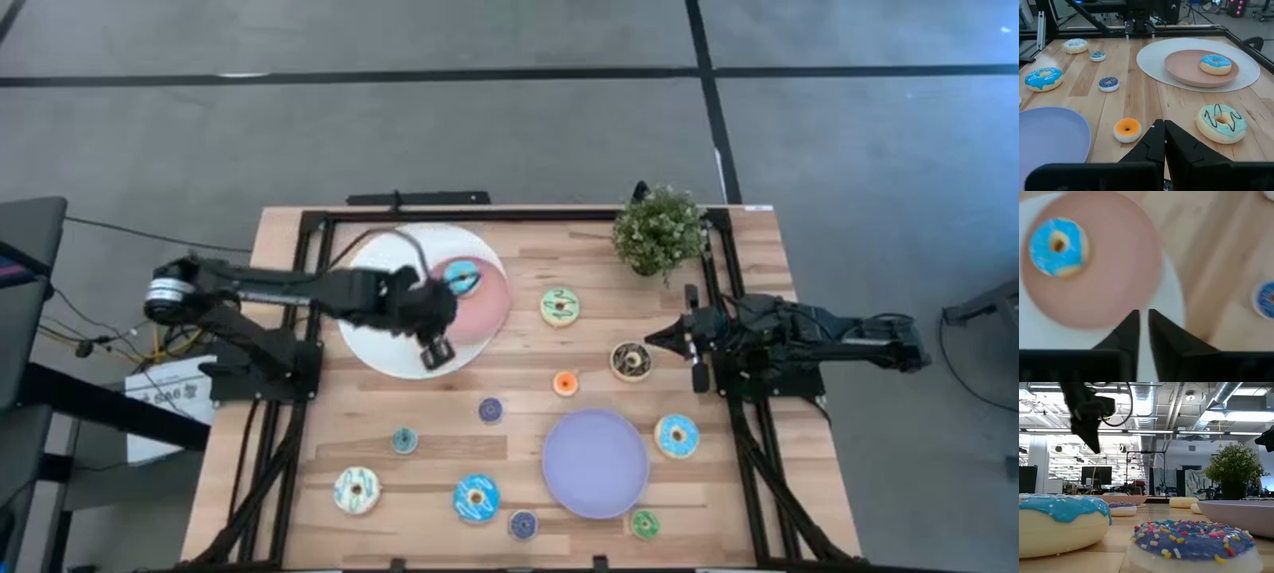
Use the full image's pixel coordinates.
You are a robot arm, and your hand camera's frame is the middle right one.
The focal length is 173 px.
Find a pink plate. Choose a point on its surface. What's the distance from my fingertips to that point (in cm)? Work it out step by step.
Where the fingertips would meet: at (1145, 318), depth ≈ 11.0 cm
Pink plate: at (1112, 275), depth ≈ 23.9 cm
Ahead = object depth − fingertip depth = 23.9 − 11.0 = 12.9 cm
Right of the fingertips ≈ -3.4 cm
Down from the fingertips ≈ -3.7 cm
Distance = √(ahead² + right² + down²) = √(12.9² + (-3.4)² + (-3.7)²) = 13.8 cm
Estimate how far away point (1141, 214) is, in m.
0.224
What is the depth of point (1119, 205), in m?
0.235
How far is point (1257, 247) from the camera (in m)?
0.229
